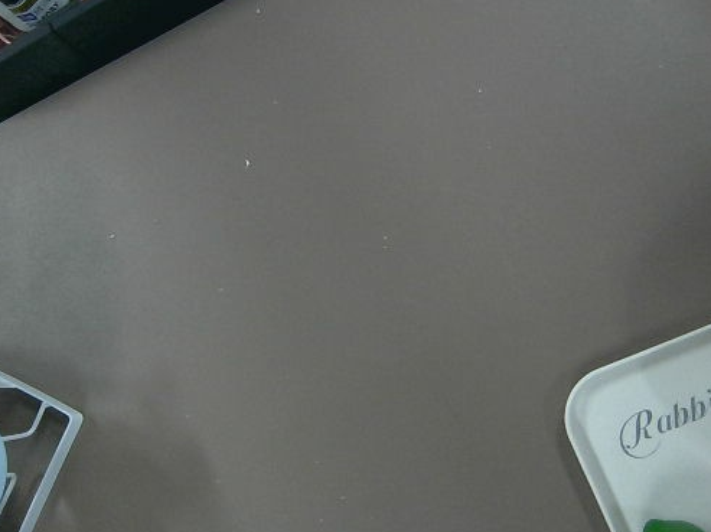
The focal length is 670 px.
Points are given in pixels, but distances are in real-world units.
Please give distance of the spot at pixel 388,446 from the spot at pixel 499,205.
18.3 cm
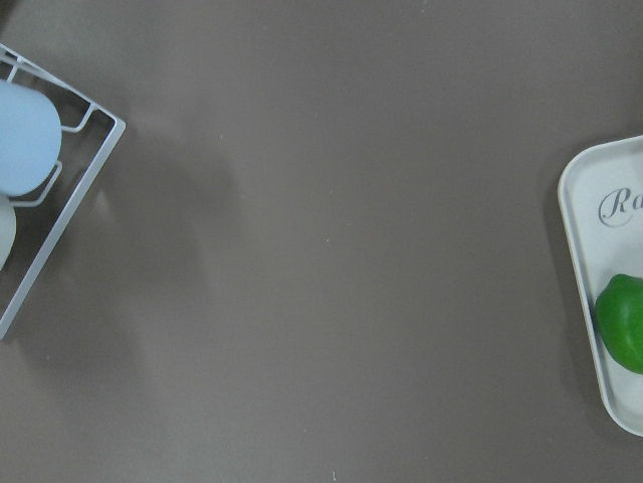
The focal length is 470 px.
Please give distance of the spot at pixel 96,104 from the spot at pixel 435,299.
31.3 cm
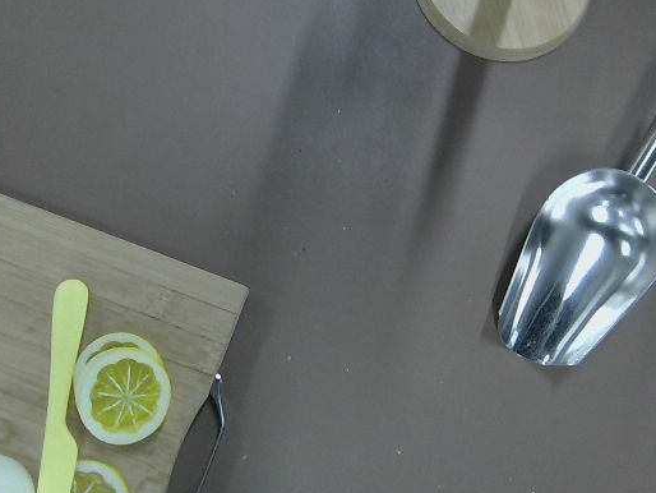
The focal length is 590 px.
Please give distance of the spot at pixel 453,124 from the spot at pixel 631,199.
14.1 cm
